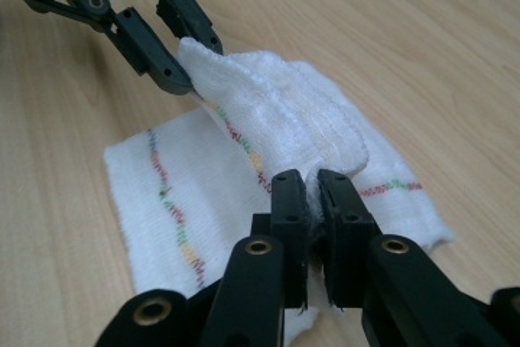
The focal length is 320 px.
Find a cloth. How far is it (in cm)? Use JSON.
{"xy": [278, 122], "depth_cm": 10.5}
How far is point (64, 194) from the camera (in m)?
0.177
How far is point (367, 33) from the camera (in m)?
0.268
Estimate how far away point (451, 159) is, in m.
0.199
